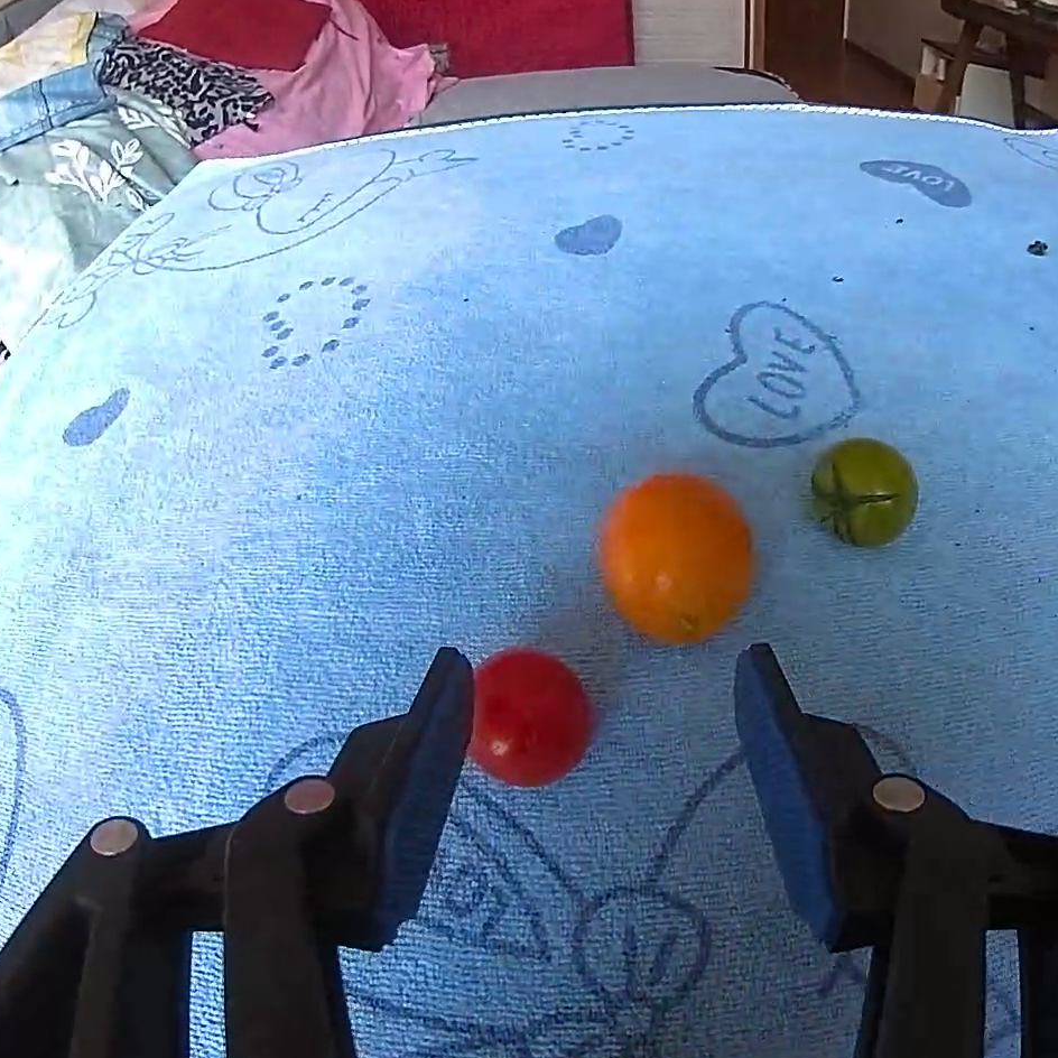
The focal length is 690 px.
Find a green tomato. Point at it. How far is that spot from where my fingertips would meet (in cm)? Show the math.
Where the fingertips would meet: pixel (602, 666), depth ≈ 13.1 cm
Green tomato: pixel (863, 491), depth ≈ 16.6 cm
Ahead = object depth - fingertip depth = 16.6 - 13.1 = 3.5 cm
Right of the fingertips ≈ 6.6 cm
Down from the fingertips ≈ -3.3 cm
Distance = √(ahead² + right² + down²) = √(3.5² + 6.6² + (-3.3)²) = 8.2 cm
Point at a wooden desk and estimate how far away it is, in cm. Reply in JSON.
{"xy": [1045, 36], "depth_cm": 132.9}
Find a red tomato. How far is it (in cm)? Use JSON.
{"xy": [529, 716], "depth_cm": 13.1}
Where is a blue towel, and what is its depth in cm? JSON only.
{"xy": [387, 419], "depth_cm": 22.0}
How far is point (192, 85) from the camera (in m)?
0.913
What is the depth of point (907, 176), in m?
0.360
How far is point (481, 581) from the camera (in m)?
0.176
